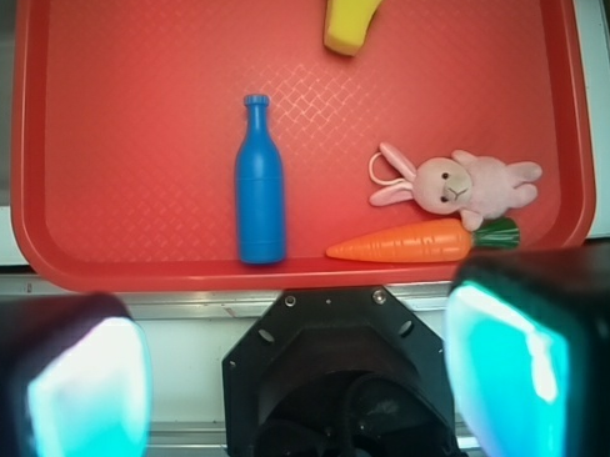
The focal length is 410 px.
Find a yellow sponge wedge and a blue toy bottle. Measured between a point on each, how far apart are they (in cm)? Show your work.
Yellow sponge wedge: pixel (351, 6), depth ≈ 29.2 cm
Blue toy bottle: pixel (259, 185), depth ≈ 27.7 cm
Difference in the image plane ≈ 14.2 cm
Depth difference = 29.2 - 27.7 = 1.5 cm
Total distance = √(difference in the image plane² + depth difference²) = √(14.2² + 1.5²) = 14.3 cm
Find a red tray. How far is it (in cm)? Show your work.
Position in the image: (109, 117)
Edges: (14, 93), (580, 70)
Apparent size = √((580 - 14)² + (93 - 70)²) = 566 px
True size ≈ 40.8 cm
Distance from the camera = focal length × true size / apparent size = 410 × 40.8 / 566 = 29.6 cm
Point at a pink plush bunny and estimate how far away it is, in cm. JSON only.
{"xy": [459, 180], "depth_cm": 28.1}
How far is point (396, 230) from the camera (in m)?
0.285
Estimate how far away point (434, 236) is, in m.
0.279
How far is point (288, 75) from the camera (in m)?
0.301
